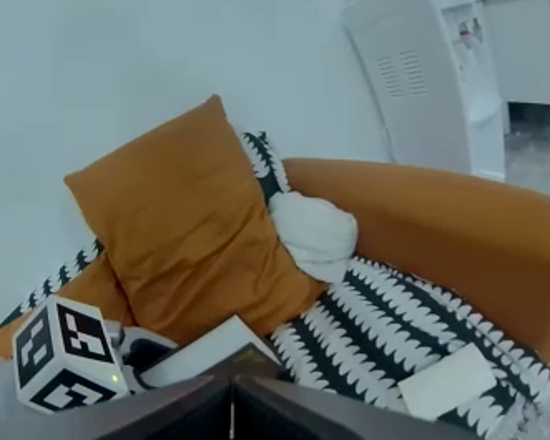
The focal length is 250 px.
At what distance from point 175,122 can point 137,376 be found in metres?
0.482

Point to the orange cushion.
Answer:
[188, 231]

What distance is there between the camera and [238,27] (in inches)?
22.85

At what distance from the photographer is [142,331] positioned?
261 millimetres

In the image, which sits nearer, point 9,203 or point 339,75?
point 9,203

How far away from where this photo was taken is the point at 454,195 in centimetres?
28.7

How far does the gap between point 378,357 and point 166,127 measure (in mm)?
562

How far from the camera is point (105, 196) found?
1.378 feet

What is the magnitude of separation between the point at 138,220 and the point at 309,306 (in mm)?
352

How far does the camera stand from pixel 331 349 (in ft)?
1.117

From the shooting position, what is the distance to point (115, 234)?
0.416m

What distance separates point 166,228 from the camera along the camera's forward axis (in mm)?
423

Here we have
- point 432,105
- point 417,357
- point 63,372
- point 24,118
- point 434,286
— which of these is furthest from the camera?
point 432,105

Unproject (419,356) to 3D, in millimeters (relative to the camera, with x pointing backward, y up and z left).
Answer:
(-285, -170, -196)

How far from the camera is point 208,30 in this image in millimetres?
550

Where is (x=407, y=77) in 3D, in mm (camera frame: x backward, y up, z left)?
(-648, 403, -380)

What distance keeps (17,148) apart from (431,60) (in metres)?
1.030

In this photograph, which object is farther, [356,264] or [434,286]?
[356,264]

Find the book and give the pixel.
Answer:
(200,351)
